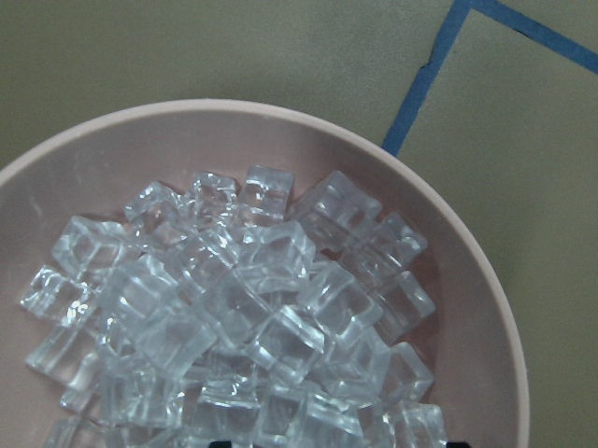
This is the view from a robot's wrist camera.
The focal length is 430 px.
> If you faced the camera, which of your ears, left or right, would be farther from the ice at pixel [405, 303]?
right
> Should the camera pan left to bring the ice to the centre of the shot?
no
